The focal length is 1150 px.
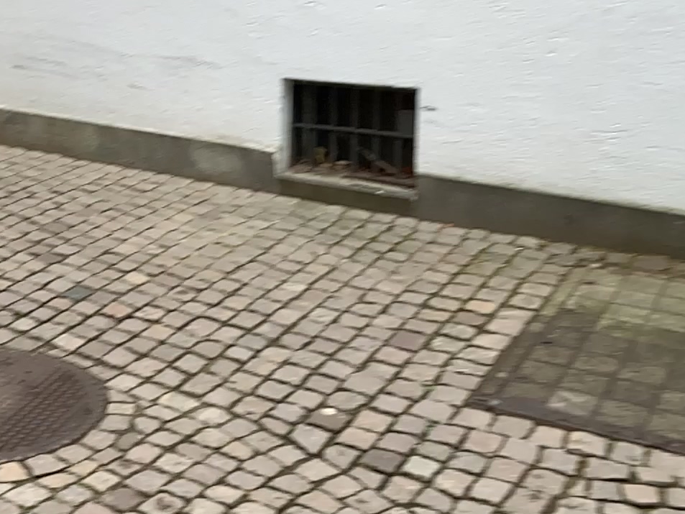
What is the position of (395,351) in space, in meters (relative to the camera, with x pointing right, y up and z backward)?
(0.16, -0.29, -3.61)

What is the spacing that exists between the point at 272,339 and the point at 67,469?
0.97m

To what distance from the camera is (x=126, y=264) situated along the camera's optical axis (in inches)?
166

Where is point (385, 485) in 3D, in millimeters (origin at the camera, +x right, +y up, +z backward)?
(101, -561, -2913)

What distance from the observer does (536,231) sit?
175 inches

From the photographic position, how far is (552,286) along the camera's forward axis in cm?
405

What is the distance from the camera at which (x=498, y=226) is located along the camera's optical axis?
14.8ft

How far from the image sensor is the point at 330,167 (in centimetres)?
496

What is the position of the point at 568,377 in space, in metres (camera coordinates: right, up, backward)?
(0.64, -0.34, -3.45)

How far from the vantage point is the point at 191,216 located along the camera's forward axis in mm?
4655

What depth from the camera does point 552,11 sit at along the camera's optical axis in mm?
4213

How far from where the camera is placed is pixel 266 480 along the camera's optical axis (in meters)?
2.90

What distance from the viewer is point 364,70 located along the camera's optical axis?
4.59 meters
